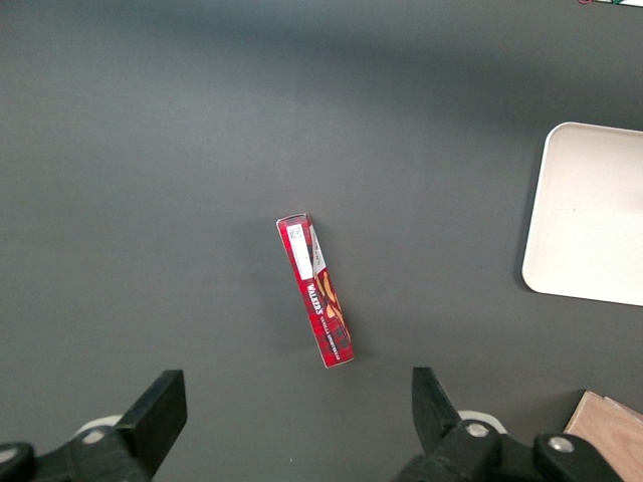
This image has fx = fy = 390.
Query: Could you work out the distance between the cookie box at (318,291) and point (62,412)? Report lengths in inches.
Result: 19.4
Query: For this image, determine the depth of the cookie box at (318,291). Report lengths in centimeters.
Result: 53.0
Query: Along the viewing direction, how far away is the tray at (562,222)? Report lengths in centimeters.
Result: 60.9
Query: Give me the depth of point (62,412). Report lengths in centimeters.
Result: 64.5
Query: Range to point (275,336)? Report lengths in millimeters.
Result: 632
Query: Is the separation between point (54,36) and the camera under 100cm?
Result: yes
